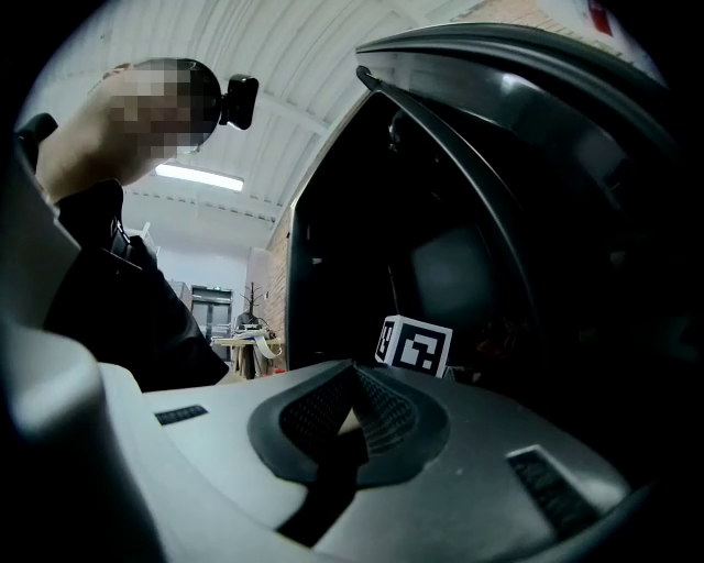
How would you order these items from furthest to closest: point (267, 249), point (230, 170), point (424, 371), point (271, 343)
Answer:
point (267, 249) > point (230, 170) > point (271, 343) > point (424, 371)

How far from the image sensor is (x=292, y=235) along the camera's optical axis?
35.8 centimetres

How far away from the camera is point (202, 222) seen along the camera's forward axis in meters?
2.060

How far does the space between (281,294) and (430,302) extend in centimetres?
163.5

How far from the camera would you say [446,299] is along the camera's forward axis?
1.225 feet

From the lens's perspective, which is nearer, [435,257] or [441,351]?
[441,351]

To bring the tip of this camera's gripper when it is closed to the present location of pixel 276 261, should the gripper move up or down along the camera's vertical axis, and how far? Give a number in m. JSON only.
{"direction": "up", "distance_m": 0.301}

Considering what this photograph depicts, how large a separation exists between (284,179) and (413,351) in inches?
104.30

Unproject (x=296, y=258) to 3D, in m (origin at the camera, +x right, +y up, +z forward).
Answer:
(-0.123, 0.046, 0.343)

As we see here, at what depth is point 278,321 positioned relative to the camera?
166.8cm

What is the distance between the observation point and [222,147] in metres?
1.355

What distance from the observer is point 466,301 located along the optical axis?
333 millimetres

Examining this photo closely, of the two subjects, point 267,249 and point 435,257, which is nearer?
point 435,257

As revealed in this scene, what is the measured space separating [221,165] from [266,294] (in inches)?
73.92

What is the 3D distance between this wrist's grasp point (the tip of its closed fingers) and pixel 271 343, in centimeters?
156.0

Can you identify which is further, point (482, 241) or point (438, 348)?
point (482, 241)

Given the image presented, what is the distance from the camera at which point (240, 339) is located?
1214 millimetres

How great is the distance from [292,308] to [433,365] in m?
0.252

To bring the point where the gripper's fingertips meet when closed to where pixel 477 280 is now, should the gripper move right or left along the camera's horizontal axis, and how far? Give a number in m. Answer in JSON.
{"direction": "right", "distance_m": 0.282}

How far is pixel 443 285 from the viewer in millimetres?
382

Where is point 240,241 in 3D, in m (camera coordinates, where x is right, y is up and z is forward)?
(-1.955, 0.672, 2.501)

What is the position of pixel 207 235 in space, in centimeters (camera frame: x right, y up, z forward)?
(-239.6, 72.8, 215.2)

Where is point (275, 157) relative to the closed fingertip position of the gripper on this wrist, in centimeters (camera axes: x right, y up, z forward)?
(-99.0, 161.3, 161.1)

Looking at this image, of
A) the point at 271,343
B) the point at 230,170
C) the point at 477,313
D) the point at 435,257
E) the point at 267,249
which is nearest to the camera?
the point at 477,313

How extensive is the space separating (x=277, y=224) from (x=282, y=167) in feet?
2.749

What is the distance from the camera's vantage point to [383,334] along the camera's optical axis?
22.3 centimetres

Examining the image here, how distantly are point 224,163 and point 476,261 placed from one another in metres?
2.714
